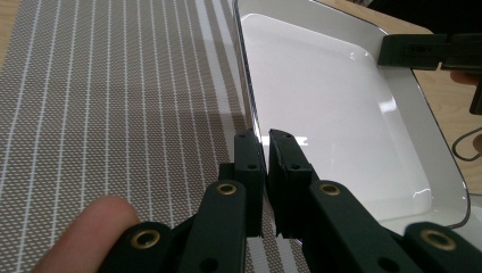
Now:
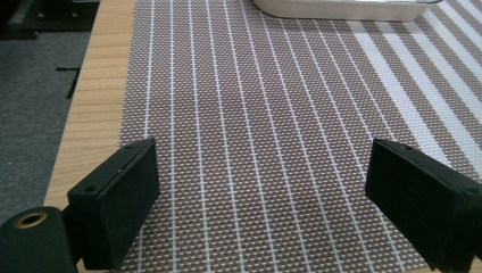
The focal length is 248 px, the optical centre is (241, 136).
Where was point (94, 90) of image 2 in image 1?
out of view
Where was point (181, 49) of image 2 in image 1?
[40, 206]
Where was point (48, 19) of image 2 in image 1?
out of view
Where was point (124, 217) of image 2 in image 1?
on the gripper
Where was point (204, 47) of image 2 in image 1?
[70, 201]
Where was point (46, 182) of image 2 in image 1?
out of view
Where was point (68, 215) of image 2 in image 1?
on the gripper
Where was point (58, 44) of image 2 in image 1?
out of view
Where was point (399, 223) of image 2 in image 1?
on the gripper
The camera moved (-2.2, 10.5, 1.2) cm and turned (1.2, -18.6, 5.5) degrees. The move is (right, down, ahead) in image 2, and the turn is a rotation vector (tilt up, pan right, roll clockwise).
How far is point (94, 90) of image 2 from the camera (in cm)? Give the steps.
Match in image 1: out of view, so can't triangulate
Depth by eye: about 13.3 cm
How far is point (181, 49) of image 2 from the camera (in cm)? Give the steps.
Match in image 1: (40, 206)
Lens distortion: small
Corrected for the turn = (40, 206) rotated by (-1.2, 18.6, -5.5) degrees = (154, 212)
Shift in y = 212 - 49 = 163 px
Pixels from centre = 212 - 136 = 76 px
Depth = (focal length * move down - pixels from centre * move ahead) / shift = (248 * 10.5 - 76 * 1.2) / 163 = (2604 - 91.2) / 163 = 2512.8 / 163 = 15.4 cm
